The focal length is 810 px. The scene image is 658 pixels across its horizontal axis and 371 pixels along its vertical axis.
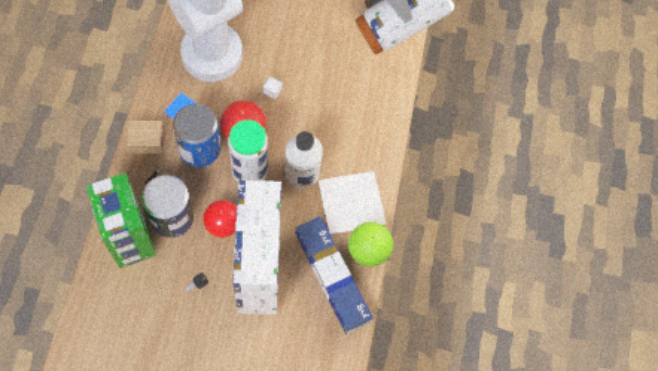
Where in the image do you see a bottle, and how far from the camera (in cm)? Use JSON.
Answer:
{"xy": [302, 160], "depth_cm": 132.7}

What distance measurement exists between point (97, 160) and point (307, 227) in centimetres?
125.7

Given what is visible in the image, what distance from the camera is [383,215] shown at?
4.639 feet

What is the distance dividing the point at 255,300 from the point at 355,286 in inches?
6.85

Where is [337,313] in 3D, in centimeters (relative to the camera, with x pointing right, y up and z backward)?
(1.3, -20.7, -133.1)

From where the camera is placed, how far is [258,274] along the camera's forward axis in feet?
3.83

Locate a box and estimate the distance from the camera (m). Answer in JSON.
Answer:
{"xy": [121, 221], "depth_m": 1.217}

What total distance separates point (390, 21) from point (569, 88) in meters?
1.61

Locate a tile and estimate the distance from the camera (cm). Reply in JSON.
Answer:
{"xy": [352, 201], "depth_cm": 141.9}

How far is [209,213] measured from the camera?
4.402 feet

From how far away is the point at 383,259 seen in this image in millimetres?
1341

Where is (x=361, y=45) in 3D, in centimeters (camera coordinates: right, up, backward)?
(6.1, 26.6, -153.9)

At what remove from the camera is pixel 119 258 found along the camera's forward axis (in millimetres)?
1307

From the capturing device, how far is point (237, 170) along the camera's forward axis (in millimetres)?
1361

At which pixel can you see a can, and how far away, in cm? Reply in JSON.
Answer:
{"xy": [167, 206], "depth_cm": 128.2}

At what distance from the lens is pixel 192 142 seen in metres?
1.33

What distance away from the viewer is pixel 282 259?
137.7 centimetres
